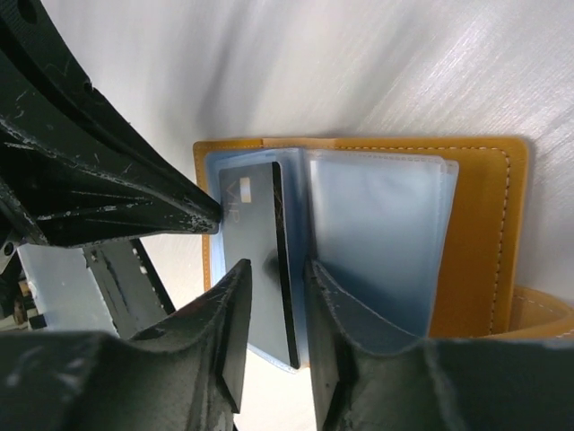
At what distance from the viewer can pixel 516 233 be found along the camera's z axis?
9.4cm

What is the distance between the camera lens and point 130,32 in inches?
9.18

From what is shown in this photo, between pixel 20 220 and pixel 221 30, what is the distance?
12.3 cm

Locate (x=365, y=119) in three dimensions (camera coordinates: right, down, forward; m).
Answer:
(0.027, -0.034, 0.122)

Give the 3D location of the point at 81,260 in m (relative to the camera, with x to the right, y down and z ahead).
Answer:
(-0.244, 0.050, 0.412)

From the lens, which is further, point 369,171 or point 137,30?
point 137,30

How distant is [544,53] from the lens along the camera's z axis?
0.277ft

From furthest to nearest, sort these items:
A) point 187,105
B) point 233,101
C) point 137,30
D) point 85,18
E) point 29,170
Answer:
point 85,18 → point 137,30 → point 187,105 → point 233,101 → point 29,170

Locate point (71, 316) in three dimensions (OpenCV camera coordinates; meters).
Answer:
(-0.315, 0.143, 0.508)

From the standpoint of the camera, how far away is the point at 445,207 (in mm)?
96

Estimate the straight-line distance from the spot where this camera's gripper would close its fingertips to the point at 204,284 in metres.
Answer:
0.089

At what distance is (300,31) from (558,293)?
12.1cm

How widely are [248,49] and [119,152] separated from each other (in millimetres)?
72

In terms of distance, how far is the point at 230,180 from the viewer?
6.55 inches

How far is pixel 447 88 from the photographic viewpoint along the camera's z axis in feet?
0.333

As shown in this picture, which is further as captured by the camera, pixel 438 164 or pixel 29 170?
pixel 29 170

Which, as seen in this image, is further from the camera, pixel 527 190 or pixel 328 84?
pixel 328 84

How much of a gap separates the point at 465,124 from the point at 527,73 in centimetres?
1.8

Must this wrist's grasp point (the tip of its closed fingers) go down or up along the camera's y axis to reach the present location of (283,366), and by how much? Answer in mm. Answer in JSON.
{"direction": "down", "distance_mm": 43}

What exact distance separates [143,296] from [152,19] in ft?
0.688

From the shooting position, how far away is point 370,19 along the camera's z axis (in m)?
0.114

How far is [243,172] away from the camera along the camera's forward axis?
6.13 inches

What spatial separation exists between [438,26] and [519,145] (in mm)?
41

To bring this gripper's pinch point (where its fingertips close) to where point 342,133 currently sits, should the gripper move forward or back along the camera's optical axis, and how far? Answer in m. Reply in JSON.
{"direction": "back", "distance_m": 0.020}

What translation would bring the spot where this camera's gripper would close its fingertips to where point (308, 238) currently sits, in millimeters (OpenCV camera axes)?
(12, -12, -12)

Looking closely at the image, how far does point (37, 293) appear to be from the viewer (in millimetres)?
693

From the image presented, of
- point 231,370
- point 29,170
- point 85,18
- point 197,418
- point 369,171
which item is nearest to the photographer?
point 197,418
